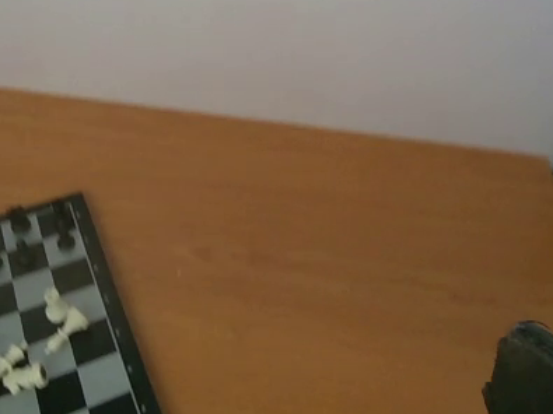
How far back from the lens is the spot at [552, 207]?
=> 22.7 inches.
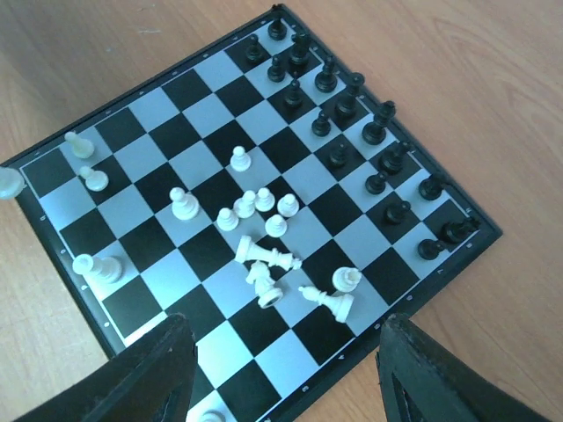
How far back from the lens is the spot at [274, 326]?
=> 9.4 inches.
